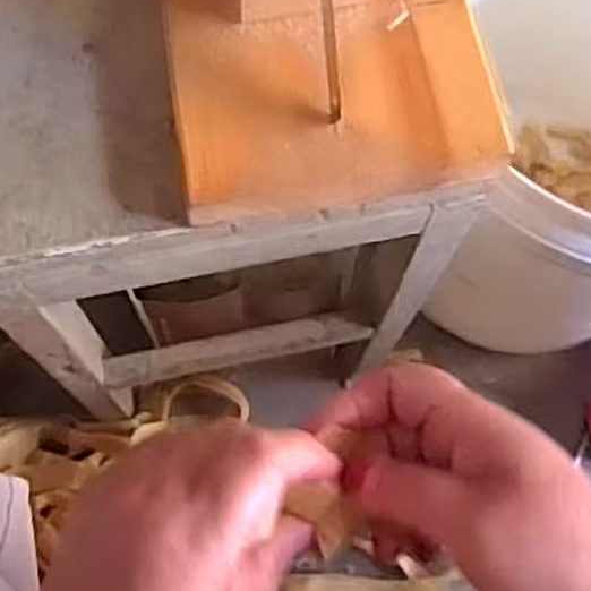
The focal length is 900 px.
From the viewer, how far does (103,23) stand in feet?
1.41

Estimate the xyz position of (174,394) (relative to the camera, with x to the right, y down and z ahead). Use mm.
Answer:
(-110, 87, 815)

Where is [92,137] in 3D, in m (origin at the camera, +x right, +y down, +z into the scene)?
(-0.096, -0.075, 0.411)

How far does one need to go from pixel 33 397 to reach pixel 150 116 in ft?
1.67

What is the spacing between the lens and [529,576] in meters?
0.30

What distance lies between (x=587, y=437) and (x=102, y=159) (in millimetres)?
579

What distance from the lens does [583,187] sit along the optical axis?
89.0 centimetres

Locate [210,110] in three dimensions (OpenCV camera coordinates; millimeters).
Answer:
(-38, -82, 387)

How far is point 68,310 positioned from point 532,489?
1.100 ft

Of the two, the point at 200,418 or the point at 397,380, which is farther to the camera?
the point at 200,418

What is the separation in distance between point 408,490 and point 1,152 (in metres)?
0.24

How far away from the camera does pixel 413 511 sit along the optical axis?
323mm

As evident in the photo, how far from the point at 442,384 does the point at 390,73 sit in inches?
5.57

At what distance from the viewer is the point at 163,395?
816 millimetres

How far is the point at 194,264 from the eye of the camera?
0.44m

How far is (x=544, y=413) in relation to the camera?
84.9cm

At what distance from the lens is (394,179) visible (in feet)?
1.28

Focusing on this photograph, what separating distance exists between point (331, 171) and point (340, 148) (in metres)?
0.01

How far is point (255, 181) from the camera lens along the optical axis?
382 millimetres

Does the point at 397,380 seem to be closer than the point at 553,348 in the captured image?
Yes
